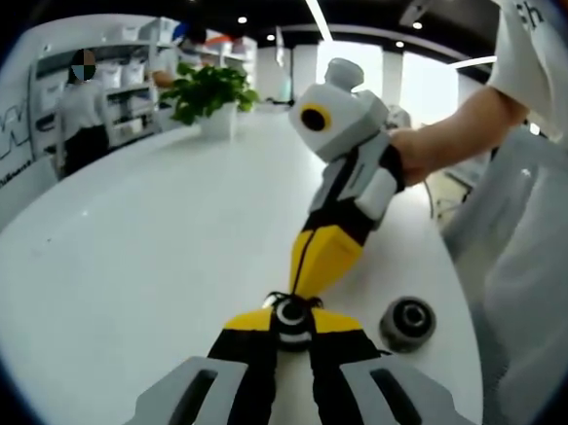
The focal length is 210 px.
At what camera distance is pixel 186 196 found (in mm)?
300

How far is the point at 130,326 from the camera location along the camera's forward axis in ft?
0.37

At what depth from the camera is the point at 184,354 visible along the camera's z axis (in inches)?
4.14

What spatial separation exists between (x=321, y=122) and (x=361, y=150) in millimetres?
40

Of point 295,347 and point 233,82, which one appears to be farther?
point 233,82

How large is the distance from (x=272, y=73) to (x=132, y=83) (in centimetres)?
372.3

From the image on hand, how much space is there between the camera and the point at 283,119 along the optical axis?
1.15 meters

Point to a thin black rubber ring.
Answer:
(307,243)

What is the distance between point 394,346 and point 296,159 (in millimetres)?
404

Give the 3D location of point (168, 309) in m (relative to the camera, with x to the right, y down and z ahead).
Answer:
(-0.094, 0.078, 0.135)

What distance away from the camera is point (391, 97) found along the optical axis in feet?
12.94

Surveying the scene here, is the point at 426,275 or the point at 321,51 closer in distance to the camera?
the point at 426,275

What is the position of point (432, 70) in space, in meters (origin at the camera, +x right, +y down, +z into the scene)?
(3.567, -3.467, 3.146)

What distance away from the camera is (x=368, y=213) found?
0.12 metres

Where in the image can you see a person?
[81, 121]

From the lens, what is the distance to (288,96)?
1871 mm

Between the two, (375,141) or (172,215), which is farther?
(172,215)

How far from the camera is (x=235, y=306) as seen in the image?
0.14 m

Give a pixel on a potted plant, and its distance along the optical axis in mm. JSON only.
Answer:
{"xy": [208, 91], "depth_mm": 567}

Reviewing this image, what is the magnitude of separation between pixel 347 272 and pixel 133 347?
0.628 feet
